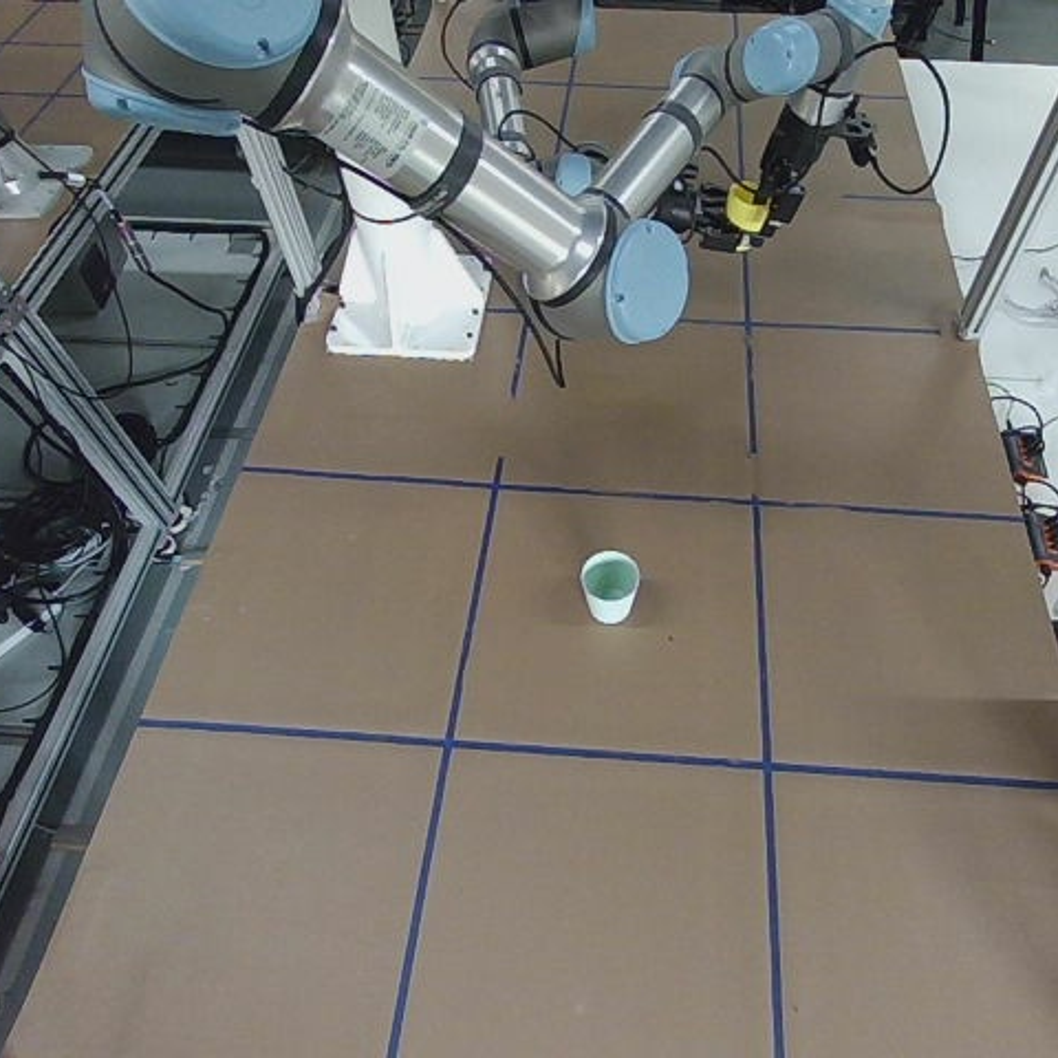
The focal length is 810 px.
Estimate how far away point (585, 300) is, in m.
0.791
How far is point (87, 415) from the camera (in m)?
1.798
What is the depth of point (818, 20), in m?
0.944
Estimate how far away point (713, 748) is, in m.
1.021
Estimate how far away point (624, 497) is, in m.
1.242
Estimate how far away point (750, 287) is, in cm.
152.3
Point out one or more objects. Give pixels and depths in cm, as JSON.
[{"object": "orange black connector strip", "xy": [1048, 530], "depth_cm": 128.1}]
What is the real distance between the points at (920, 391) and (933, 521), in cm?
27.0
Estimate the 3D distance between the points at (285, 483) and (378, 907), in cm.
64.2
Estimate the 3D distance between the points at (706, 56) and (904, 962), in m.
1.093
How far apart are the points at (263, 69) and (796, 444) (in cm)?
93.7
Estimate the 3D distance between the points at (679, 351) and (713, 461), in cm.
24.8
